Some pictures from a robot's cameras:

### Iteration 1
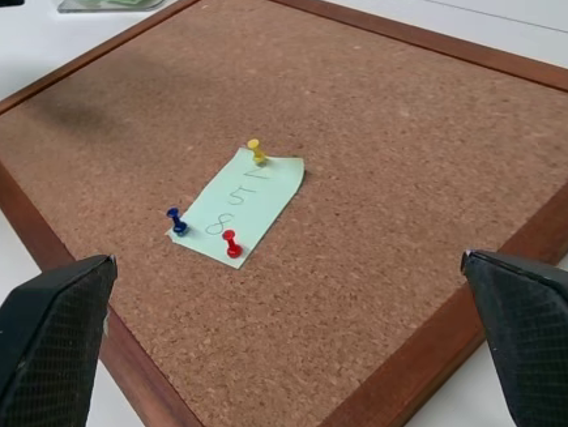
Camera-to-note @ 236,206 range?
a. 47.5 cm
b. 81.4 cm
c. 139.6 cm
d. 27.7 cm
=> d
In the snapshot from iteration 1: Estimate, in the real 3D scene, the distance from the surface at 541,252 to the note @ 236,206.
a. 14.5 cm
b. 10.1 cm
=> a
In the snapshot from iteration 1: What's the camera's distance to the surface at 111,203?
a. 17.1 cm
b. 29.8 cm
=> b

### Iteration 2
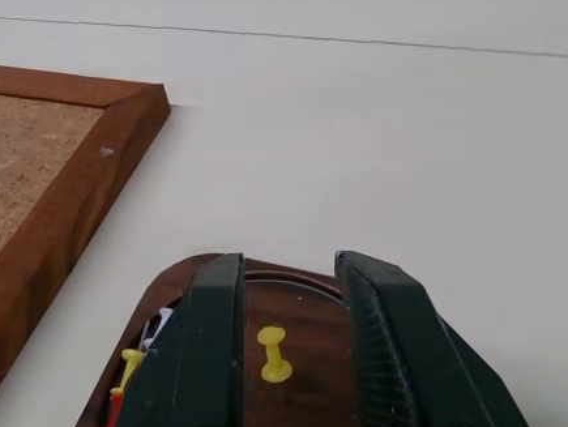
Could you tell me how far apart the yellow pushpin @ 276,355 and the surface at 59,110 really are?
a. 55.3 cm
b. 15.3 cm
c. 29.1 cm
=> b
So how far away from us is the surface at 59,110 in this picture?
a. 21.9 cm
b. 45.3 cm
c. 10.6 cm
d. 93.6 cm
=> a

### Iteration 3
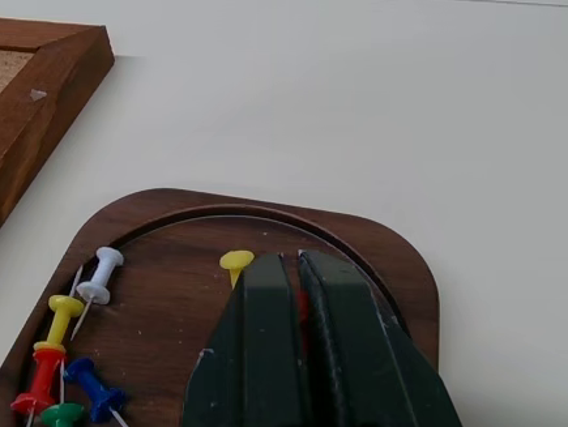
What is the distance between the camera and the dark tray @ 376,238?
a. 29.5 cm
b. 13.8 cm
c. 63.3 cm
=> b
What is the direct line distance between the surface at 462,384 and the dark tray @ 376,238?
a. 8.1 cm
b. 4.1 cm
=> b
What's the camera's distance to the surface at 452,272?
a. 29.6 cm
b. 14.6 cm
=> b
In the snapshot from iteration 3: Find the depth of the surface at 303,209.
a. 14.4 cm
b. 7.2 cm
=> a
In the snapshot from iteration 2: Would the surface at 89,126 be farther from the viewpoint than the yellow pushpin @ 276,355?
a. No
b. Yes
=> b
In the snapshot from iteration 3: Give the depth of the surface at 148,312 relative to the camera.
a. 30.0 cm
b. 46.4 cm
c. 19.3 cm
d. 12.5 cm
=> d
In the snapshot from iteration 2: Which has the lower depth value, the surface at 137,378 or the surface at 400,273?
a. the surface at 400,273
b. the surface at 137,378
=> b
